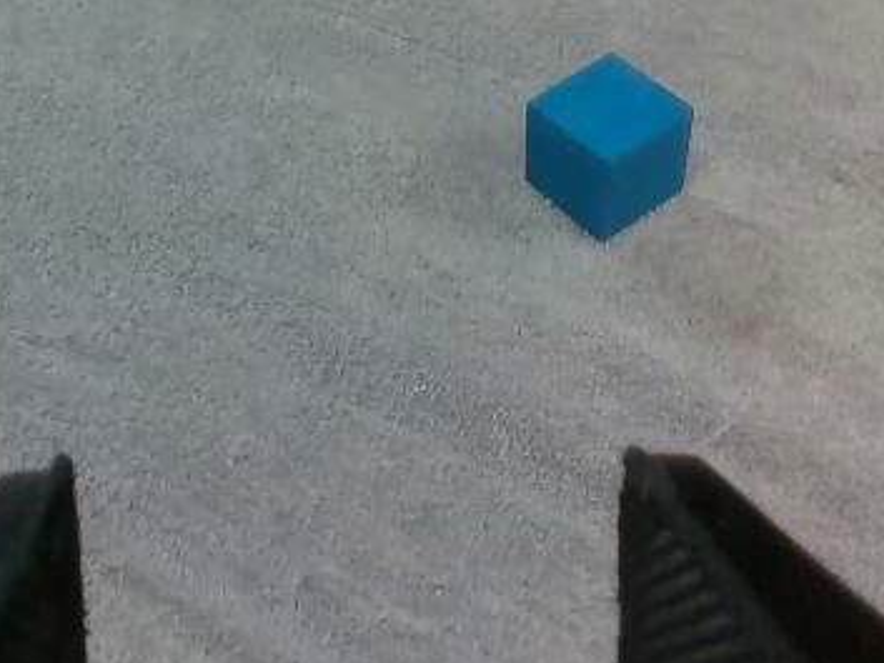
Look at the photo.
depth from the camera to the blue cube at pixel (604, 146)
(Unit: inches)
Looks like 20.1 in.
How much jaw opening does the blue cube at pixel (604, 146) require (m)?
Maybe 0.055 m.
